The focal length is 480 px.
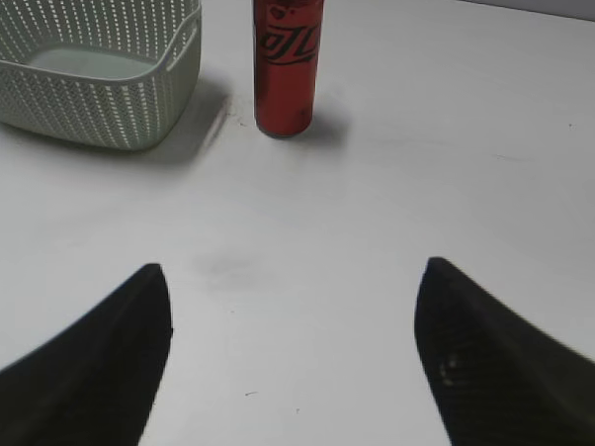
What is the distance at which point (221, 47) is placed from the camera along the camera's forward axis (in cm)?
52.1

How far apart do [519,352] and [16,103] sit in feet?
1.347

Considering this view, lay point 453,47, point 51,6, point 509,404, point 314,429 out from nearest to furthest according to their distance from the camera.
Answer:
point 509,404, point 314,429, point 51,6, point 453,47

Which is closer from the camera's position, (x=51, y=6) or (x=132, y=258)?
(x=132, y=258)

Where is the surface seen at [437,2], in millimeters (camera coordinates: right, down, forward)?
(175, -275, 596)

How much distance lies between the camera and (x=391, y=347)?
1.084ft

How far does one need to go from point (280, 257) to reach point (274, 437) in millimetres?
123

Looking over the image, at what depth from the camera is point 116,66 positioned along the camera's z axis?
0.488 metres

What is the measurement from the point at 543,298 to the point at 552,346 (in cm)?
31.0

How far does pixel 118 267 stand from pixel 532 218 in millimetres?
328

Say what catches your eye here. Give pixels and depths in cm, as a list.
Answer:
- cola (289,57): 37.4 cm
- basket (93,63): 48.8 cm

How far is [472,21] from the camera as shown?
57.5cm

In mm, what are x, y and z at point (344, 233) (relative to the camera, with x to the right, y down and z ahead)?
(37, 9, 382)

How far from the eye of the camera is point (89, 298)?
342 millimetres

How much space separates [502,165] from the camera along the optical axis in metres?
0.435

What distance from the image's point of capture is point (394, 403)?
0.309 metres

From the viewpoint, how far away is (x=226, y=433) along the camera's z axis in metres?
0.295
